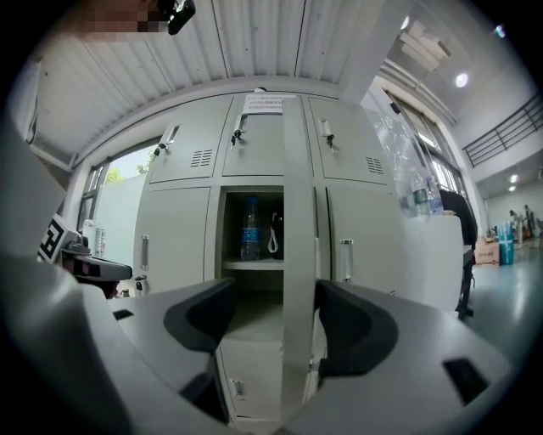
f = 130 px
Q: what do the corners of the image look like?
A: dark, with black rounded edges
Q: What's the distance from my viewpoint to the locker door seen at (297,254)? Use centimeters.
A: 9.1 cm
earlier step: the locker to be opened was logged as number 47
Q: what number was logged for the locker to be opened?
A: number 47
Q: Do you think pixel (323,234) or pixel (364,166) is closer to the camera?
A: pixel (323,234)
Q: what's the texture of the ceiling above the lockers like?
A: it's ribbed, with long raised ridges running across it.
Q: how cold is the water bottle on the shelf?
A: can't tell from a photo
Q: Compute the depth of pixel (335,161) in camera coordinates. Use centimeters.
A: 35.9 cm
